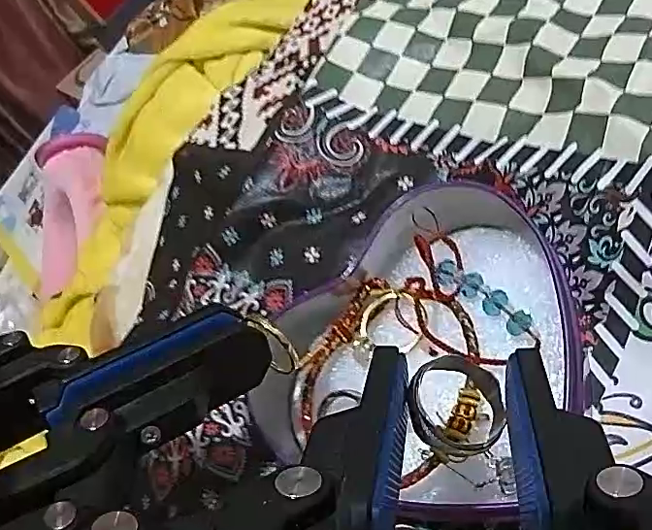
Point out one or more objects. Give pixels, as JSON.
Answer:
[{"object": "silver band ring", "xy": [457, 405]}]

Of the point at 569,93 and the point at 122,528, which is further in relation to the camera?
the point at 569,93

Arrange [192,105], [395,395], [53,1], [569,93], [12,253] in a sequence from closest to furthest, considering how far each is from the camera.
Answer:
[395,395] → [569,93] → [192,105] → [12,253] → [53,1]

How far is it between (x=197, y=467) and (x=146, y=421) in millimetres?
83

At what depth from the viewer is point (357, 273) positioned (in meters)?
0.19

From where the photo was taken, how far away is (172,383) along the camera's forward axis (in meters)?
0.14

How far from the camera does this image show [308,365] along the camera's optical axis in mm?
183

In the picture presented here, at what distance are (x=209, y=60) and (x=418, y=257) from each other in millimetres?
313

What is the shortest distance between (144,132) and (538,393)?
1.322ft

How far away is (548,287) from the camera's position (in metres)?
0.16

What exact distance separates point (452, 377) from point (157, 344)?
0.08 meters

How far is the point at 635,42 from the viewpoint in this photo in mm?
185

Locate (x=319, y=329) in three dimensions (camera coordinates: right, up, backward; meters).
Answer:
(-0.002, -0.020, -0.187)

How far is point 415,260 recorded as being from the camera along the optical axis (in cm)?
18.4

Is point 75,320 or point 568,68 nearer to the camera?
point 568,68

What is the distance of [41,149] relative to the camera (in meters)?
0.63

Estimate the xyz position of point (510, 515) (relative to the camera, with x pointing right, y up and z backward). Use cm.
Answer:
(4.2, -6.1, -13.0)

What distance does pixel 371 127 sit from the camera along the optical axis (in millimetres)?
242
